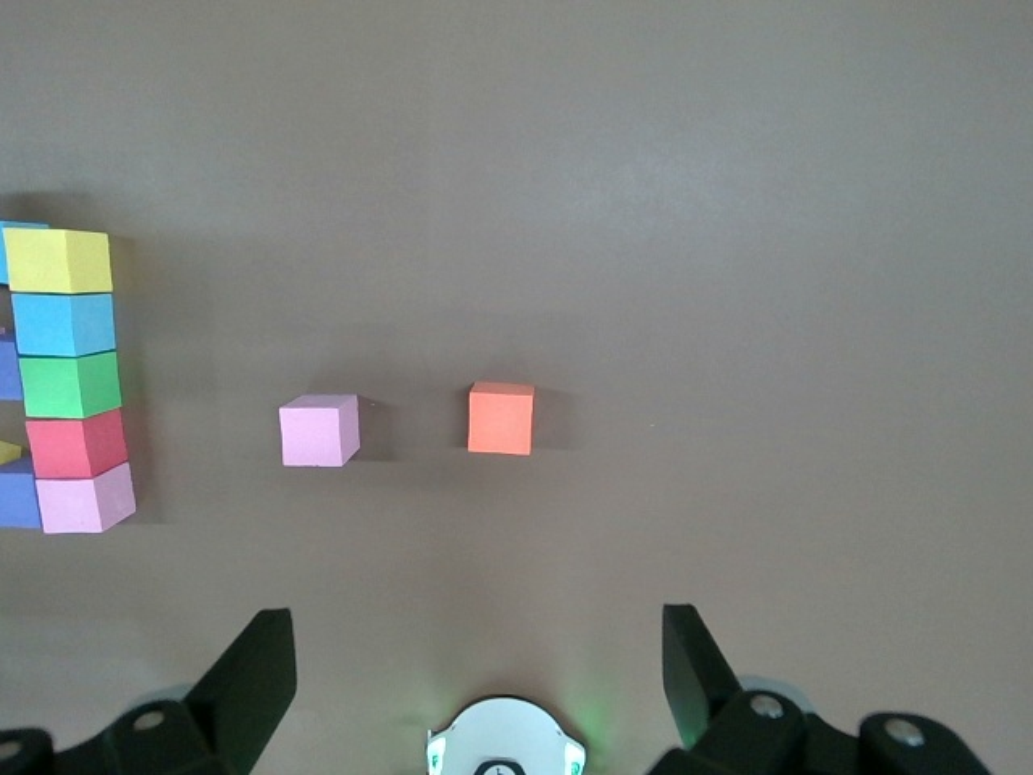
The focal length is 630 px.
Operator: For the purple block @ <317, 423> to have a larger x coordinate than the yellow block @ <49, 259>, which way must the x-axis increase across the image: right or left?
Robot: Right
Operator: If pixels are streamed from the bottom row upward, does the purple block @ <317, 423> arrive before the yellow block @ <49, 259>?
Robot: Yes
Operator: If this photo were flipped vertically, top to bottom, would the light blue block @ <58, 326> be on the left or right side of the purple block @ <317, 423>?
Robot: Left
